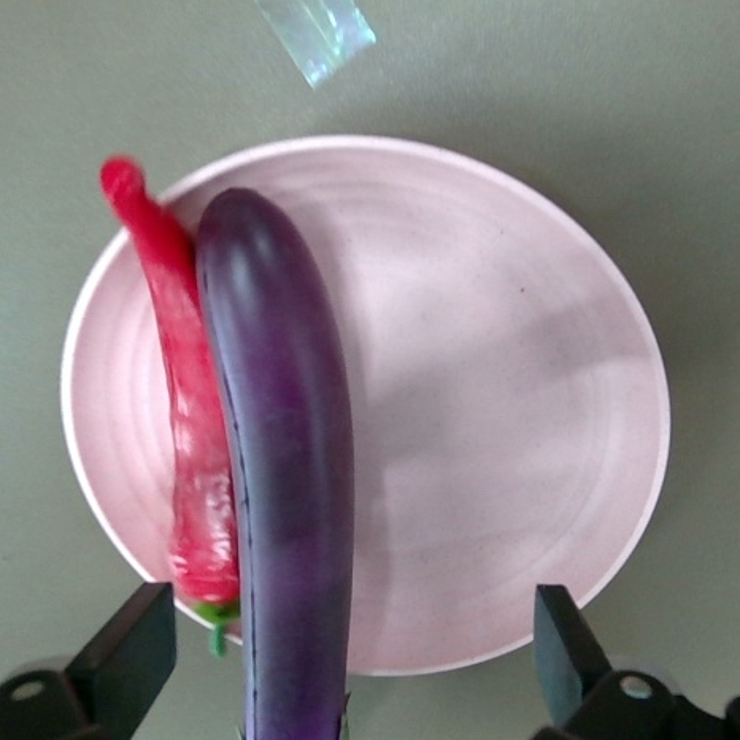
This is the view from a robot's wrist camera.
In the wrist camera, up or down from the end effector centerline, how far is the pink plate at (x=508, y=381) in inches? up 2.1
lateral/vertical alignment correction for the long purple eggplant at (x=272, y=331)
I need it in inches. left 0.9, then up 2.8
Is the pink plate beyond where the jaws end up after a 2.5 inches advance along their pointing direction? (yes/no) No.
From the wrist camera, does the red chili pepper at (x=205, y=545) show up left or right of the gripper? left
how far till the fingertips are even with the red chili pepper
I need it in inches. 1.8
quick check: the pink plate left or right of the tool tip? right
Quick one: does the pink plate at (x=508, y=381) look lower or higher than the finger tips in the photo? Higher.
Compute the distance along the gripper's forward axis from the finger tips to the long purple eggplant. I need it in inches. 0.5
